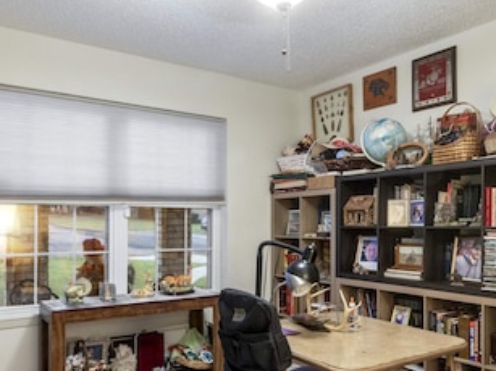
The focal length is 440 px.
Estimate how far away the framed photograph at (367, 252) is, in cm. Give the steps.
Endpoints: (366, 235), (365, 273)
Actual span ≈ 28.9 cm
Span in pixels = √((366 - 365)² + (273 - 235)²) = 38 px
Depth = focal length · actual span / span in pixels = 440 · 28.9 / 38 = 334.6 cm
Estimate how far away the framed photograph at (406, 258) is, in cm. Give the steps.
Endpoints: (393, 257), (423, 257)
Actual span ≈ 21.3 cm
Span in pixels = 423 - 393 = 30 px
Depth = focal length · actual span / span in pixels = 440 · 21.3 / 30 = 312.4 cm
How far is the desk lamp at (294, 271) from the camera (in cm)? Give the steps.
Endpoints: (255, 268), (318, 268)
Actual span ≈ 28.5 cm
Span in pixels = 318 - 255 = 63 px
Depth = focal length · actual span / span in pixels = 440 · 28.5 / 63 = 199.0 cm
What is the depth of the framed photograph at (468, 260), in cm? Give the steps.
Endpoints: (466, 237), (466, 282)
Actual span ≈ 28.8 cm
Span in pixels = 282 - 237 = 45 px
Depth = focal length · actual span / span in pixels = 440 · 28.8 / 45 = 281.6 cm
